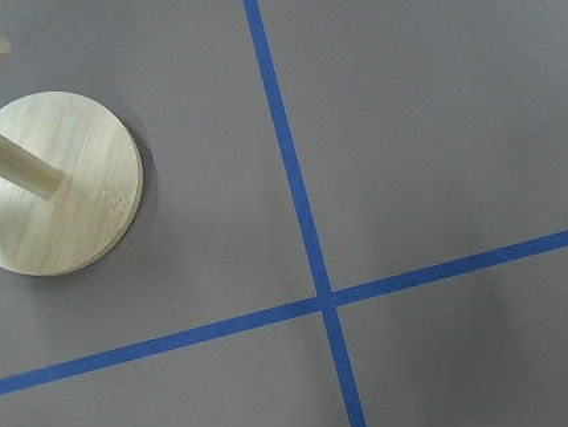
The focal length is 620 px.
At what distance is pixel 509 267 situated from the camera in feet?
1.279

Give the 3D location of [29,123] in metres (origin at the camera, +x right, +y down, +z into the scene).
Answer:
(-0.172, -0.060, 0.441)

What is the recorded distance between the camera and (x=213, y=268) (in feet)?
1.362

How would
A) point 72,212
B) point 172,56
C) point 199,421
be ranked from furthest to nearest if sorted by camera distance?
point 172,56 → point 72,212 → point 199,421

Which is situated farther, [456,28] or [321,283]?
[456,28]

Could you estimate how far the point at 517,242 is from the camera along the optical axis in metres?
0.393

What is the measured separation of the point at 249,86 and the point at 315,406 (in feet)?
0.730

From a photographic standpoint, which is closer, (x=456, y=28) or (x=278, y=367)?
(x=278, y=367)

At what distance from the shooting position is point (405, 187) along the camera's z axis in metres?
0.411

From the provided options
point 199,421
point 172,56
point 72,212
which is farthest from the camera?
point 172,56

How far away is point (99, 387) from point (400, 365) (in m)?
0.196

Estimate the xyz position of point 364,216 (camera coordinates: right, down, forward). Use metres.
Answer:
(0.054, 0.002, 0.410)

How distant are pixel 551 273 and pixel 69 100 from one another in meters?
0.344

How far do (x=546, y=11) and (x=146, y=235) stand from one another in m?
0.318

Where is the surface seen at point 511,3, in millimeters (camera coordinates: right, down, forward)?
(160, -148, 431)

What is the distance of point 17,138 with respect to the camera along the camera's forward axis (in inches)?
17.29

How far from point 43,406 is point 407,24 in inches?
14.02

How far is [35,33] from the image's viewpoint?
0.471 m

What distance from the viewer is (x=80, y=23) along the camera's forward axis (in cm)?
46.9

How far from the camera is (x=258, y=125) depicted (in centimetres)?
43.4

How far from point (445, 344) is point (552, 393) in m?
0.073

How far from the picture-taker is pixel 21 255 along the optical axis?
16.58 inches

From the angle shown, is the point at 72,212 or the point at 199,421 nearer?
the point at 199,421
